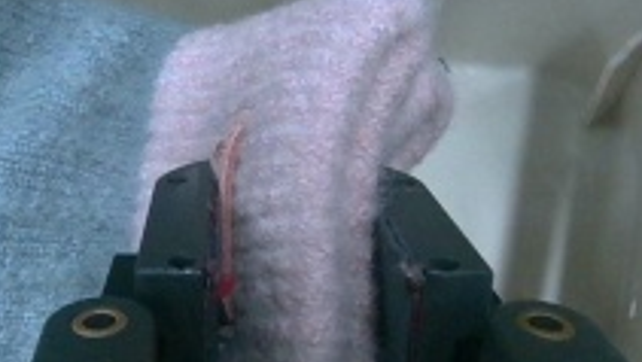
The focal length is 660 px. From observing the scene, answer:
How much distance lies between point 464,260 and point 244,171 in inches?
1.32

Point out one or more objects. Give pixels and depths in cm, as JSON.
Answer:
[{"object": "pale pink cuff", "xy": [305, 211], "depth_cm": 8.9}]

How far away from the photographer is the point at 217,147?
102 mm

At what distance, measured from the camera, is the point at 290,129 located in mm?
94

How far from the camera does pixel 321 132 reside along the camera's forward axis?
9.3 cm

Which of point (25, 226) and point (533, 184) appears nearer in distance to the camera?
point (25, 226)

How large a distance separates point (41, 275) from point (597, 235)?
0.122 meters

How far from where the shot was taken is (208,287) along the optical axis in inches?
2.99

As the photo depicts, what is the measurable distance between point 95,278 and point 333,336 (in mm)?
47

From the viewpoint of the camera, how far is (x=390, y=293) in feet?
0.273

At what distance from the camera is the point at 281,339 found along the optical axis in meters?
0.085

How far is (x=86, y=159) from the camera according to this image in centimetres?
11.7

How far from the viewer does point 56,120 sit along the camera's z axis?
120mm

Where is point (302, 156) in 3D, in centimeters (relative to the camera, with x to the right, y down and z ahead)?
(-0.3, -0.3, 9.2)

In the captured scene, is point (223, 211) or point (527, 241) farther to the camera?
point (527, 241)

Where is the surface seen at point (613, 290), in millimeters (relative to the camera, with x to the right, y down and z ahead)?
(64, 24, 157)

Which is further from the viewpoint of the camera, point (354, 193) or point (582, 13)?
point (582, 13)

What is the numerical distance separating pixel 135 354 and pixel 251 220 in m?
0.032
